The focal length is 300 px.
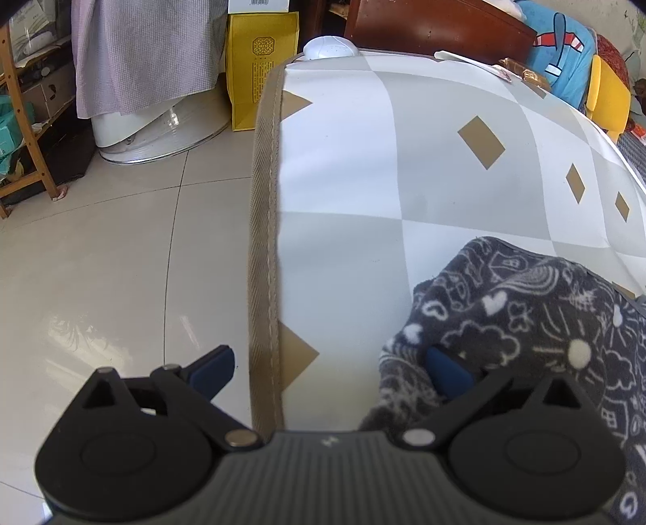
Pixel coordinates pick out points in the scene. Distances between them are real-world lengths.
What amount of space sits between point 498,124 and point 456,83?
0.199ft

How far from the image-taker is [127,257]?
44.6 cm

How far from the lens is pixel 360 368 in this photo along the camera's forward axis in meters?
0.16

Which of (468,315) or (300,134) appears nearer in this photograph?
(468,315)

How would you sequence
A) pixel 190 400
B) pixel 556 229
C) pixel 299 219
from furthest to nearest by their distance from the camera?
1. pixel 556 229
2. pixel 299 219
3. pixel 190 400

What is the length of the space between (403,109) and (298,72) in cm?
9.9

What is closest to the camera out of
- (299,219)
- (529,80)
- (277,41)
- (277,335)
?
(277,335)

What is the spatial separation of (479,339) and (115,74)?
0.71m

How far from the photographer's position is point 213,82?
0.52 meters

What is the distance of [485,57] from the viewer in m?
0.42

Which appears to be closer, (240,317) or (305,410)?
(305,410)

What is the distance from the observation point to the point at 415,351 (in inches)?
5.20

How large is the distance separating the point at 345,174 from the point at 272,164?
0.05 meters

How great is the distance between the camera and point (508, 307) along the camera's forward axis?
0.432 feet

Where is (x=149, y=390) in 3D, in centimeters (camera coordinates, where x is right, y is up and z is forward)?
(-5.6, -3.5, 7.7)

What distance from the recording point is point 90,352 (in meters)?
0.34

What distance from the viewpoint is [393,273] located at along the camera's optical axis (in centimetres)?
18.8

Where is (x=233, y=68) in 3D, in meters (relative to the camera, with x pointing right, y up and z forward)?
(-0.224, 0.493, 0.553)

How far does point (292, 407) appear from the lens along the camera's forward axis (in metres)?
0.15

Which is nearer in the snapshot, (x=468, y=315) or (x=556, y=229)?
(x=468, y=315)

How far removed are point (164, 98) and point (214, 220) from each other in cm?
31.8

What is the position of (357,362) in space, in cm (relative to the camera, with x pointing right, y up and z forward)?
(1.5, -4.7, 16.3)

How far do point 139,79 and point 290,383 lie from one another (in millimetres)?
649
